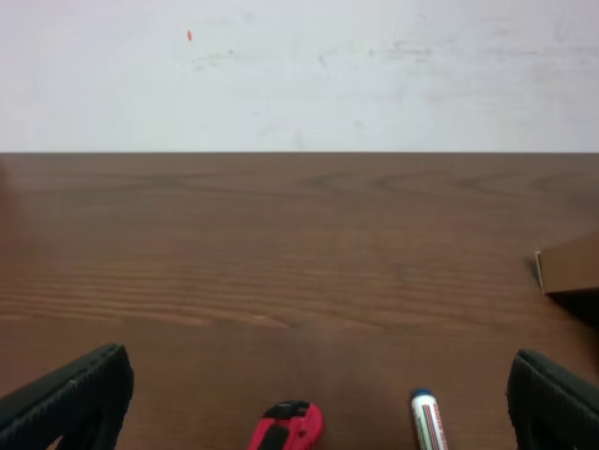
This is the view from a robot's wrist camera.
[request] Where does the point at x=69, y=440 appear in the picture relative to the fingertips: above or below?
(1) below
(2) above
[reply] (1) below
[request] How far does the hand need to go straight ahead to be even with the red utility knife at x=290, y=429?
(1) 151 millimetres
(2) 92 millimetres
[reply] (2) 92 millimetres
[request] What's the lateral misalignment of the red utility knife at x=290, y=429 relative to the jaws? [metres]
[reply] 0.015 metres to the left
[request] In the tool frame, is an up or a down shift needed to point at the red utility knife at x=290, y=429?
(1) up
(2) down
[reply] (2) down
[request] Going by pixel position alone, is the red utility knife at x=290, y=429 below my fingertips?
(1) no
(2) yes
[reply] (2) yes
